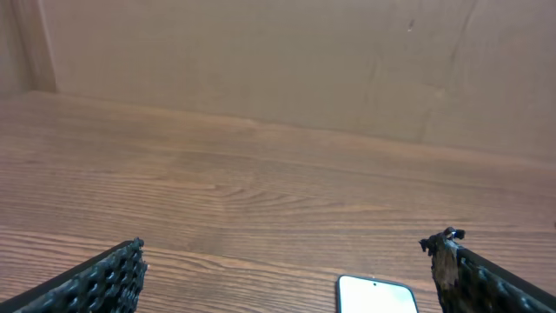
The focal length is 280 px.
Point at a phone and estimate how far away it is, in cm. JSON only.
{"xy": [367, 295], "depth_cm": 27.2}
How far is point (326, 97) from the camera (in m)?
0.60
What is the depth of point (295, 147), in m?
0.53
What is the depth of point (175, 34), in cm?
55.2
